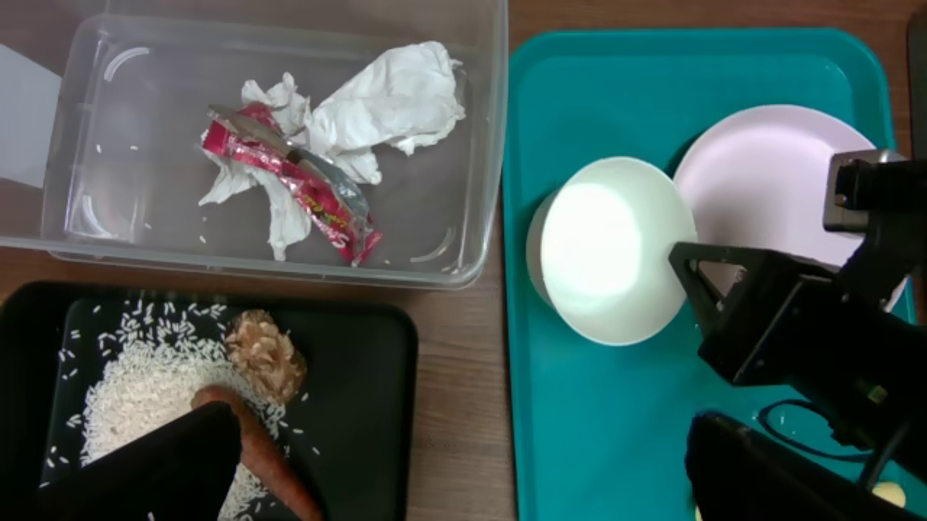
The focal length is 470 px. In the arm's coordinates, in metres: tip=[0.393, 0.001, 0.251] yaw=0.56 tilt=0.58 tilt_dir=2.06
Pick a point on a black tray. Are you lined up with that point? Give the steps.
Black tray: pixel (355, 339)
Going straight down, the gripper lands at: (446, 351)
Offset right in the picture: about -0.066 m
Offset up in the picture: about 0.007 m
Picture right, in the arm's axes = (cos(yaw), sin(yaw)) = (cos(0.56), sin(0.56)) = (0.847, 0.531)
Picture up, in the arm's axes = (-sin(yaw), cos(yaw)) = (-0.531, 0.847)
Move = offset right * picture right + offset up * picture up = -0.066 * (0.847, 0.531) + 0.007 * (-0.531, 0.847) = (-0.060, -0.029) m
New position = tip + move = (0.393, 0.001) + (-0.060, -0.029) = (0.333, -0.028) m
Length of the move = sqrt((-0.060)^2 + (-0.029)^2) = 0.067 m
Lined up (within 0.02 m)? 0.067 >= 0.02, so no
